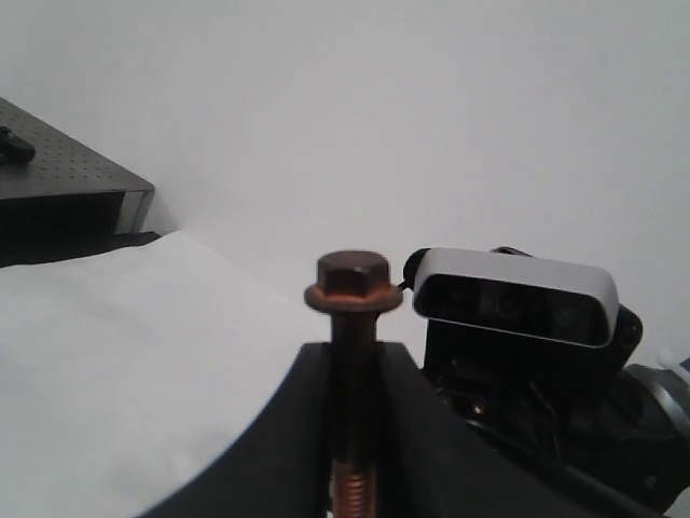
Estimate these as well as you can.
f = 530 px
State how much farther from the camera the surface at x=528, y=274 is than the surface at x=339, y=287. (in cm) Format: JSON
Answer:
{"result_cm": 9.2}
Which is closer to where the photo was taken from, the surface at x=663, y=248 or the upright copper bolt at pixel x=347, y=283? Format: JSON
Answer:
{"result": "upright copper bolt at pixel x=347, y=283"}
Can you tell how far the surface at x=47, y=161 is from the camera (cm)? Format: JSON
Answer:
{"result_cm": 74.3}
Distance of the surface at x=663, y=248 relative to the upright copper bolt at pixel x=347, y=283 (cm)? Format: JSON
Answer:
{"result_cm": 66.5}
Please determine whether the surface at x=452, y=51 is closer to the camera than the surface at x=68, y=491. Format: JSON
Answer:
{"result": false}
